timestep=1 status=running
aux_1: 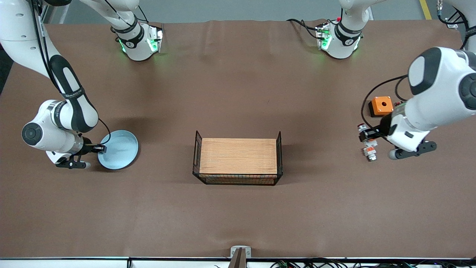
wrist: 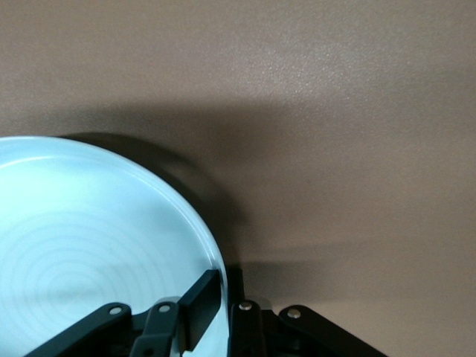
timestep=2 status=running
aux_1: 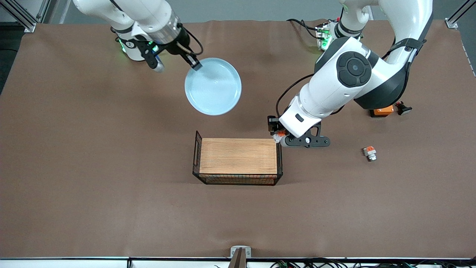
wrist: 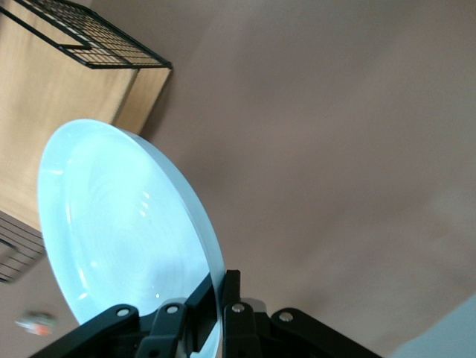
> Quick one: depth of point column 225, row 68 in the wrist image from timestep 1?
0.134 m
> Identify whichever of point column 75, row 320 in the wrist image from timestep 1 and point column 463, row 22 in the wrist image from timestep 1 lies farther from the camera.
Point column 75, row 320 in the wrist image from timestep 1
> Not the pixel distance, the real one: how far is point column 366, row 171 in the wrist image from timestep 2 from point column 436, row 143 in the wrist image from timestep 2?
0.123 m
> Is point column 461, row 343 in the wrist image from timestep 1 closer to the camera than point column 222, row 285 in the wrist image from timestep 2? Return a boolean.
False
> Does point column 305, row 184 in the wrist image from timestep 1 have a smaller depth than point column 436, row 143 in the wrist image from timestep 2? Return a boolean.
True
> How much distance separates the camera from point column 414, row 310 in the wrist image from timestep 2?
0.637 m
